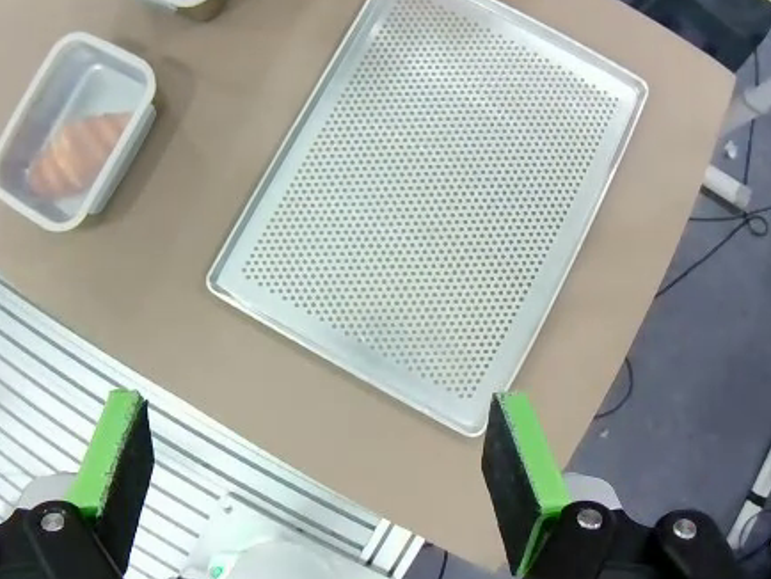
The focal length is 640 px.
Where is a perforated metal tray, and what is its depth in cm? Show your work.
Location: (436, 185)
Opposite edges: (299, 116), (571, 267)
Apparent size = √((571 - 299)² + (267 - 116)²) = 311 px
Physical size ≈ 31.1 cm
Depth = focal length × physical size / apparent size = 640 × 31.1 / 311 = 64.0 cm
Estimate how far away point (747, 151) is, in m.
1.463
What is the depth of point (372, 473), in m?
0.594
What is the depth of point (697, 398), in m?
1.392
